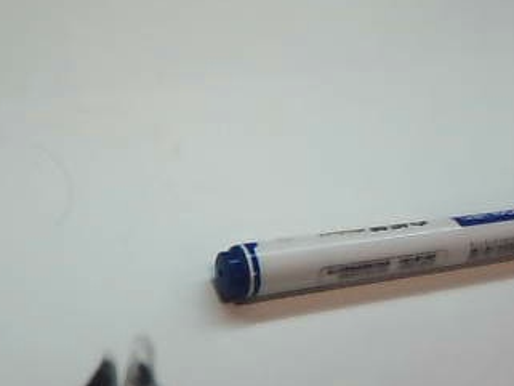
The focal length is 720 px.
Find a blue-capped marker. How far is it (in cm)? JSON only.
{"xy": [298, 265], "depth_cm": 20.9}
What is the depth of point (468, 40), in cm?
32.9
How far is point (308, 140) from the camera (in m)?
0.266
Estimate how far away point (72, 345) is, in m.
0.194
